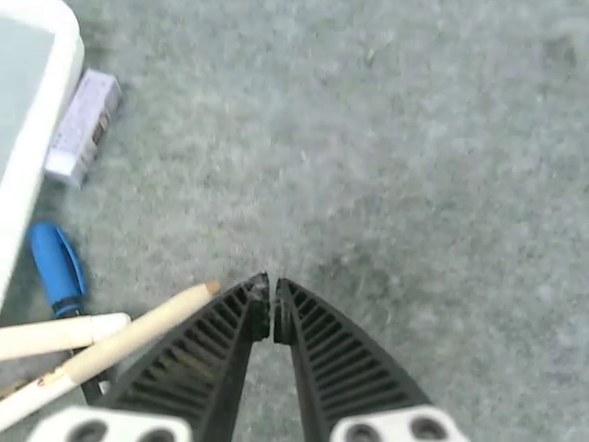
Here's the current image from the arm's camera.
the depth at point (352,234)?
Approximately 21.9 centimetres.
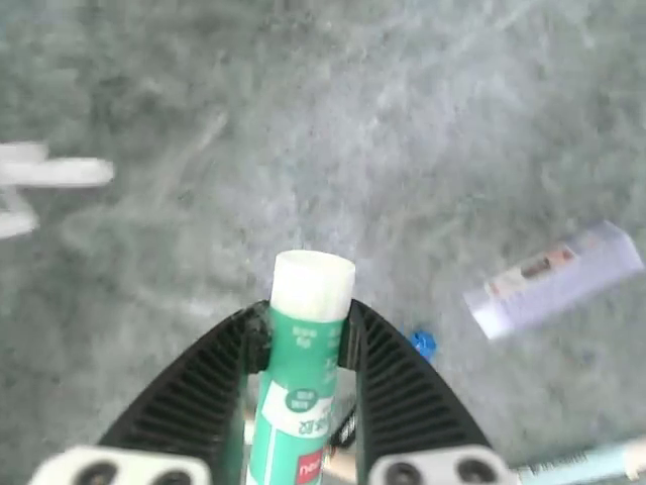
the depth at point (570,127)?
Approximately 15.6 centimetres.
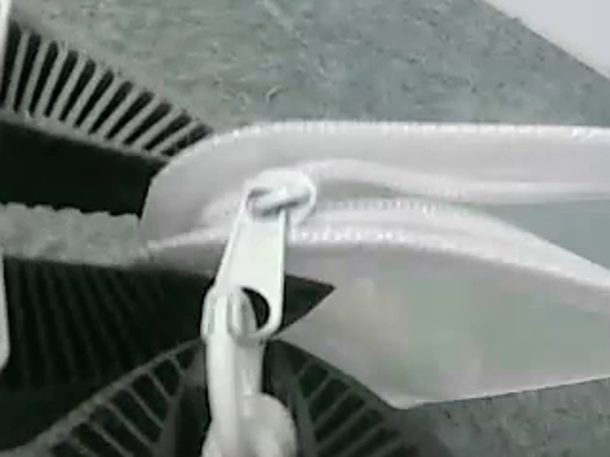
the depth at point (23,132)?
Approximately 16.1 centimetres.
